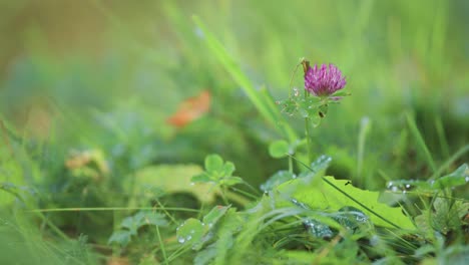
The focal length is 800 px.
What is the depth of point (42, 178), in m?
0.55
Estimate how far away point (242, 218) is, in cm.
43.4
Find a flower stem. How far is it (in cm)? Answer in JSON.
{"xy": [308, 135], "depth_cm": 45.0}
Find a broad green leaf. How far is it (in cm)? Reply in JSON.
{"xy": [340, 200], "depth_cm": 44.2}
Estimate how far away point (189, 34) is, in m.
0.73
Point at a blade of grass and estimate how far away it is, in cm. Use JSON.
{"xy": [242, 78], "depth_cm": 53.8}
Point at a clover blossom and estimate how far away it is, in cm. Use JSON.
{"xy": [323, 79], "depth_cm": 43.9}
